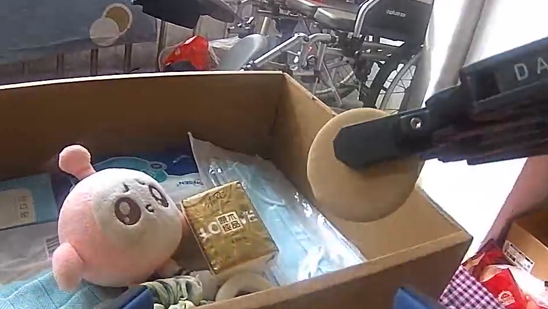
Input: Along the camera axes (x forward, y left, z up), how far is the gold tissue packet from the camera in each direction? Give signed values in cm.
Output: (33.5, 3.6, -3.4)
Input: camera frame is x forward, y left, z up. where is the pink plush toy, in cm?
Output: (27.1, 10.5, -2.4)
